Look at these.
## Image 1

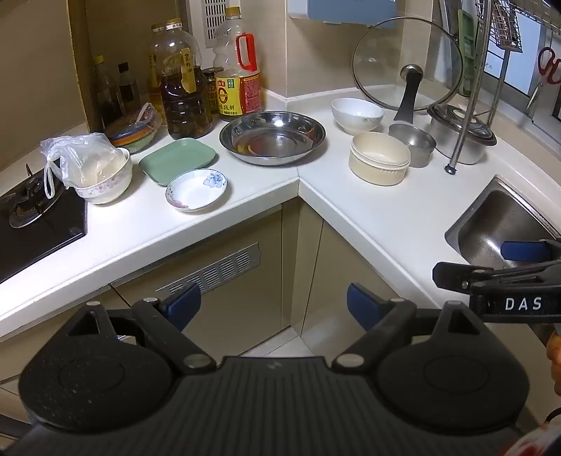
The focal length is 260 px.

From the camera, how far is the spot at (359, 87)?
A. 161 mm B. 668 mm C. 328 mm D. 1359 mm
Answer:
B
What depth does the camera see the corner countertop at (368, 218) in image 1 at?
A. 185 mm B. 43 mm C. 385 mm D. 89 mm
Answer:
C
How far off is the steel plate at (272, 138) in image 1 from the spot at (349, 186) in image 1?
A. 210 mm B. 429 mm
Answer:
A
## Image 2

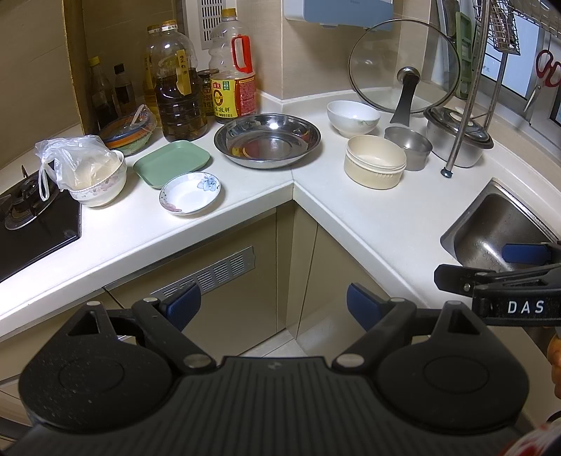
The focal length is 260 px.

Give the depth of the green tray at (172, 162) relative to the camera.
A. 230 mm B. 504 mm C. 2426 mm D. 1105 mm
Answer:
B
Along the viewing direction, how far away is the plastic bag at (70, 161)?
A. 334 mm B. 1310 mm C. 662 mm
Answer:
A
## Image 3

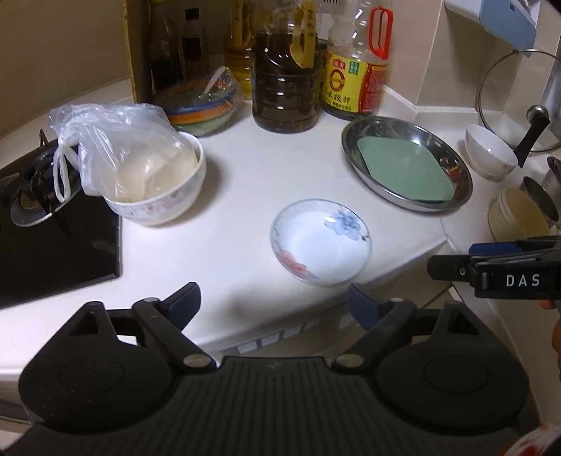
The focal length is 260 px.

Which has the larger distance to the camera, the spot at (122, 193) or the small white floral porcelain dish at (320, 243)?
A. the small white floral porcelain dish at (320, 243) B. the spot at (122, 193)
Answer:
A
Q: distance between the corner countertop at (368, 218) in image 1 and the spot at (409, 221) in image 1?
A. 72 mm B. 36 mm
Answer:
A
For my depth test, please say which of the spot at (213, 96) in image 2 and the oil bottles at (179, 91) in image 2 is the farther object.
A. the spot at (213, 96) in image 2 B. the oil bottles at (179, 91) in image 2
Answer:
A
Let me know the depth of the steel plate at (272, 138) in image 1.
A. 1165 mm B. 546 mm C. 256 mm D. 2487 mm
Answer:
B
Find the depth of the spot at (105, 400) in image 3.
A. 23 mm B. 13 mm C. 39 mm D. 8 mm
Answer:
C
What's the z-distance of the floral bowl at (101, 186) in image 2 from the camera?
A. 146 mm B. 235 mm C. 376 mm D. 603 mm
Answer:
C
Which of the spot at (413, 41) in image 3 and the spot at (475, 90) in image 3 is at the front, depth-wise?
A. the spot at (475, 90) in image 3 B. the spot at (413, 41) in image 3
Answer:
B
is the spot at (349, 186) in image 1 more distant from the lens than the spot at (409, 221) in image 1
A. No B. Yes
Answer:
B
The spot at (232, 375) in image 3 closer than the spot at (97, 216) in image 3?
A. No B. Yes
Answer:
B
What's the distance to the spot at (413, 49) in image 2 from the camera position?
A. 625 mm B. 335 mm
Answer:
A
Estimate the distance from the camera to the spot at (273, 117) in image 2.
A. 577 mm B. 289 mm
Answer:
A
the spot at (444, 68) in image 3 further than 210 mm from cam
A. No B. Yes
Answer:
B
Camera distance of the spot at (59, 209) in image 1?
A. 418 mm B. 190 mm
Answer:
A
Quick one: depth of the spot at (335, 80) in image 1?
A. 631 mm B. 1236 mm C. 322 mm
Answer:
A
